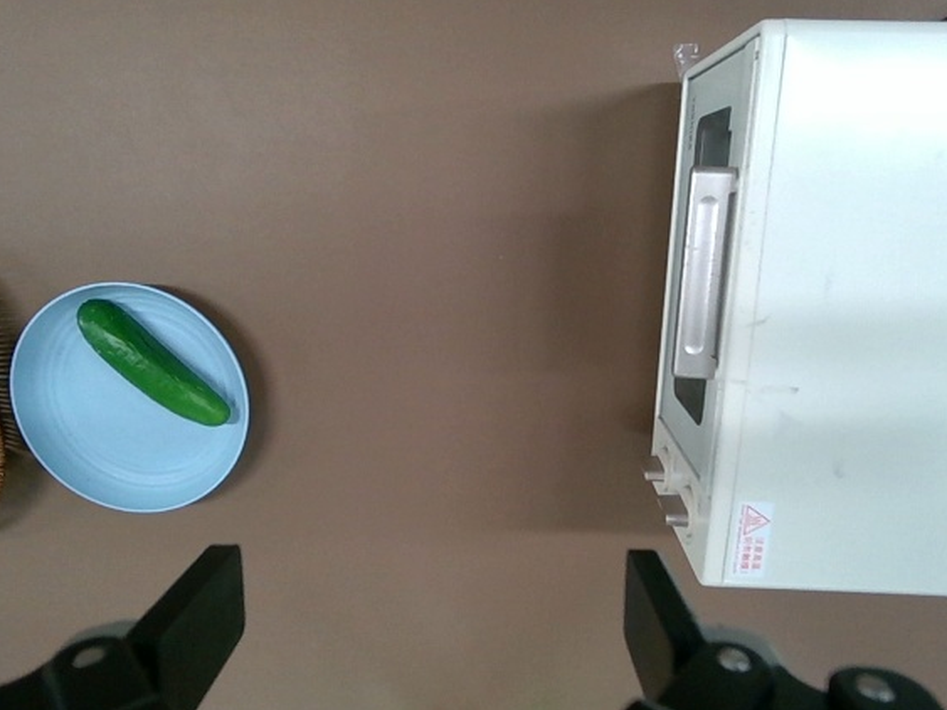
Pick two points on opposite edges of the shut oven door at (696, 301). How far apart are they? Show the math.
Physical size: about 28.5 cm
Edges: (680, 450), (722, 59)
Apparent size = sqrt((722 - 680)^2 + (450 - 59)^2) = 393 px
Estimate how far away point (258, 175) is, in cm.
57.9
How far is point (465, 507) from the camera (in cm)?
64.8
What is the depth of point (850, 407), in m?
0.401
